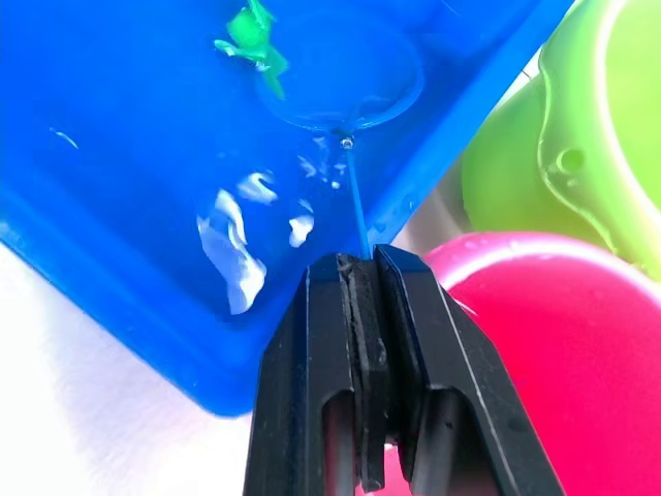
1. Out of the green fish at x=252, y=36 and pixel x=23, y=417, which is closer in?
pixel x=23, y=417
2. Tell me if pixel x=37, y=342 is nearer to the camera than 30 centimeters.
yes
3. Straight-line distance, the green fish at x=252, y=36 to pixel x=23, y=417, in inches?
around 7.1 inches
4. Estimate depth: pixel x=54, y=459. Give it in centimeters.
around 15.0 centimeters
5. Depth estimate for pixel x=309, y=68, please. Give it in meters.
around 0.189 meters
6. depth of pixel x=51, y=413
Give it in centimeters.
around 15.3 centimeters
